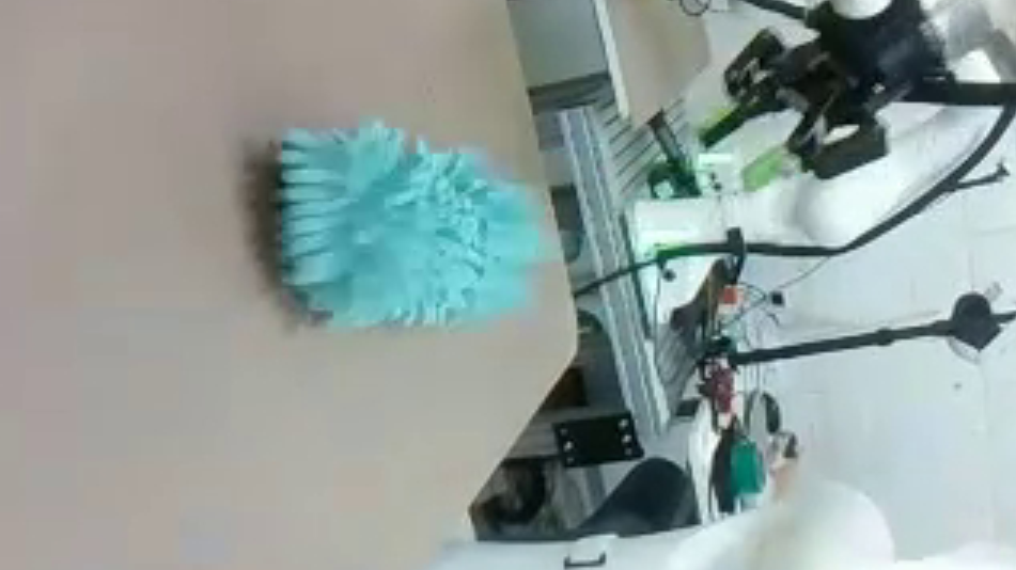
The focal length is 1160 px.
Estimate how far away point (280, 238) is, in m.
0.57
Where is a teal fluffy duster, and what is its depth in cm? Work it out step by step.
Pixel: (405, 228)
Edge pixels: (411, 139), (411, 321)
Span in pixels = 321 − 139 = 182 px
True span ≈ 9.7 cm
Distance = focal length × true span ÷ span in pixels = 1160 × 9.7 ÷ 182 = 61.8 cm
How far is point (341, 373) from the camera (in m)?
0.61
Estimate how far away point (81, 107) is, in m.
0.44
